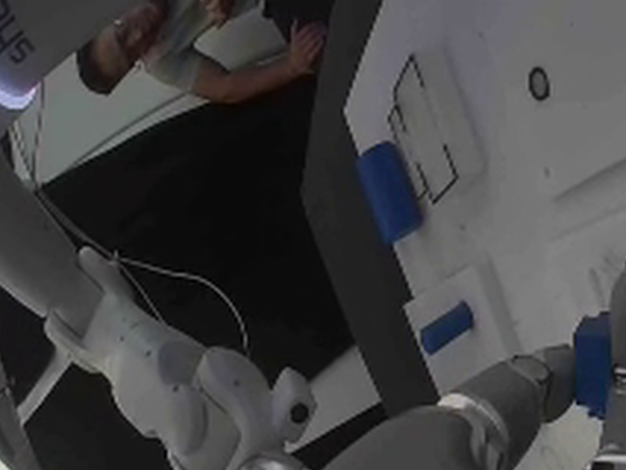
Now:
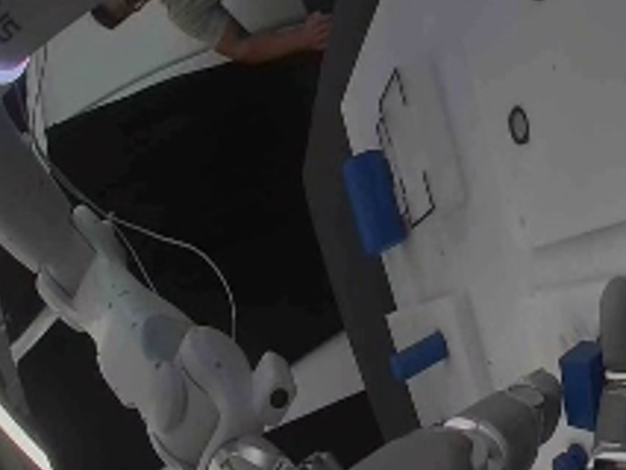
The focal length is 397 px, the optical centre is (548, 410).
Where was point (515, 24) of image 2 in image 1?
out of view
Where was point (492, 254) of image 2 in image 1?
[514, 214]
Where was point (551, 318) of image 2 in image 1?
[579, 257]
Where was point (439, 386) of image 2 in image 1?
[464, 358]
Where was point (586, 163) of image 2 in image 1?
[605, 103]
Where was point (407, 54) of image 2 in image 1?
[419, 42]
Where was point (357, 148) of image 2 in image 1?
[364, 147]
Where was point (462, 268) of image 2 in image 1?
[484, 236]
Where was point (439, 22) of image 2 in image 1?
[449, 8]
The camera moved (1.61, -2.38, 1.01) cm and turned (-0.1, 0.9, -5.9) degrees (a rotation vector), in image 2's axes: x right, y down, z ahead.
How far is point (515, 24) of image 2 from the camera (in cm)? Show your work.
In image 1: out of view, so can't triangulate
Depth ≈ 11.6 cm
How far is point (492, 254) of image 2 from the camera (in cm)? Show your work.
In image 1: (514, 214)
Lens distortion: too large to triangulate
Depth ≈ 19.6 cm
